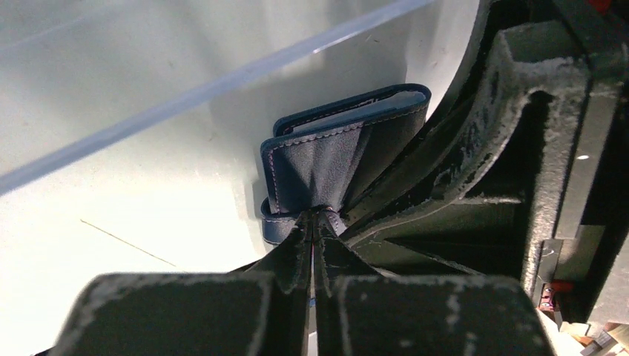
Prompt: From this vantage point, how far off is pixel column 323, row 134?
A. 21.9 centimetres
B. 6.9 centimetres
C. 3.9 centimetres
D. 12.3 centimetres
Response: D.

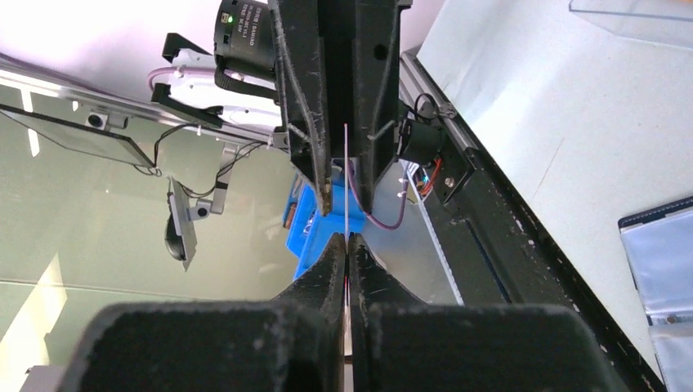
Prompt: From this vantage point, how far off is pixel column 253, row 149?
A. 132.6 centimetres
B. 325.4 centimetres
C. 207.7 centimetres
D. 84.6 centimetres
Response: D.

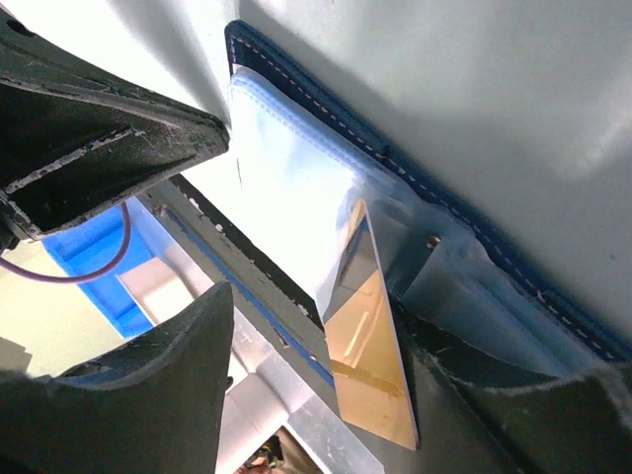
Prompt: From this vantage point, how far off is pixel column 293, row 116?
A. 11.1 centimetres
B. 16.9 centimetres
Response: A.

